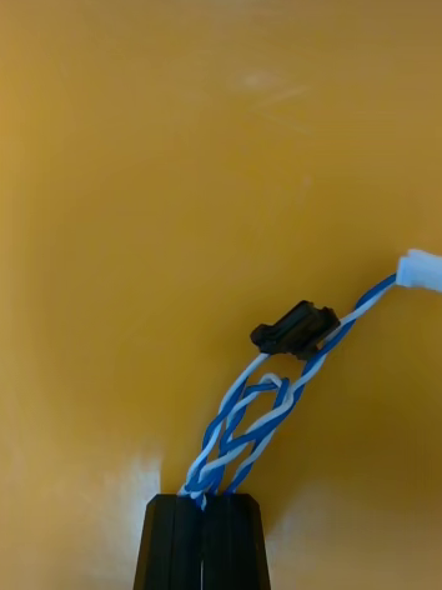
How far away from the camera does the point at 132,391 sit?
97 mm

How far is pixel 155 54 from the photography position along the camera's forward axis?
0.254 ft

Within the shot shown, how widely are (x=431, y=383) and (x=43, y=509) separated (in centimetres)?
8.5

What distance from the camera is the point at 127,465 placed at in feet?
0.336

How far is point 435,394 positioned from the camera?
0.089 meters

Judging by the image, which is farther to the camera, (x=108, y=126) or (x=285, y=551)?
(x=285, y=551)

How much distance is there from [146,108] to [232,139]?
0.050ft

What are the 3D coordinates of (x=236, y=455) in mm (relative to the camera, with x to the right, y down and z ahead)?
(3, 30, 94)

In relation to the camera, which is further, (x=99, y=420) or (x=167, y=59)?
(x=99, y=420)

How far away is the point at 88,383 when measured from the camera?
9.8 centimetres

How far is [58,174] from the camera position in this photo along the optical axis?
0.281 feet

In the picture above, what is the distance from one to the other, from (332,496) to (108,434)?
1.81 inches

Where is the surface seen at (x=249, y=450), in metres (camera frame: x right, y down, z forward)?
(0.005, 0.030, 0.096)

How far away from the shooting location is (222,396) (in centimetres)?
9.4

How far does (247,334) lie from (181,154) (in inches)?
1.33

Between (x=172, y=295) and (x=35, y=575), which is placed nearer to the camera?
(x=172, y=295)

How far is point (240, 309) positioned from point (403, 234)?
0.099 feet

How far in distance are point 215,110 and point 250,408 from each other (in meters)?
0.054

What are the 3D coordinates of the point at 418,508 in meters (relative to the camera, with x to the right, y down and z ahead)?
(0.037, 0.040, 0.096)

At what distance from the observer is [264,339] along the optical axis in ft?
0.278

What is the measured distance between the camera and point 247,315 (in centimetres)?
8.9
